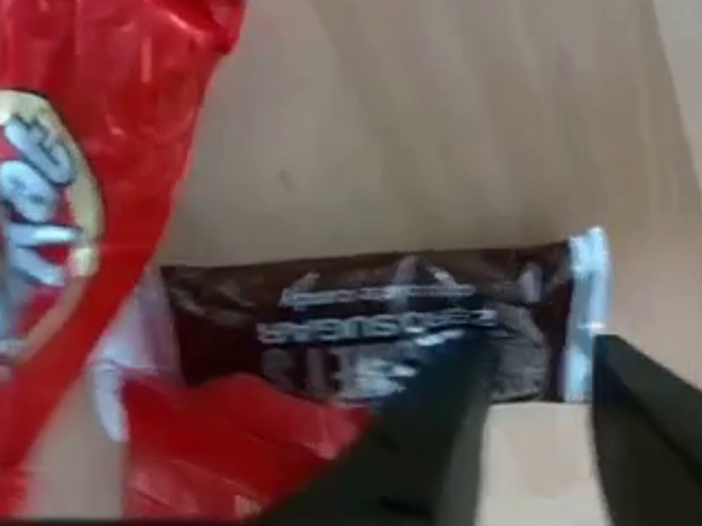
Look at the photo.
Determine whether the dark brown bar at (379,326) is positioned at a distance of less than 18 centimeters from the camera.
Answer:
yes
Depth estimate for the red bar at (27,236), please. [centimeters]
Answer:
The camera is 8 centimeters from the red bar at (27,236).
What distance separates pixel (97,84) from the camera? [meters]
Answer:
0.08 meters or so.
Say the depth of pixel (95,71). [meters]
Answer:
Estimated at 0.08 meters.
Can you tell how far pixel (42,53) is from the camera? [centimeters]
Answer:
Roughly 8 centimeters.
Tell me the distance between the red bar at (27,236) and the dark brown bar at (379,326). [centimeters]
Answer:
Around 4 centimeters, point to point.
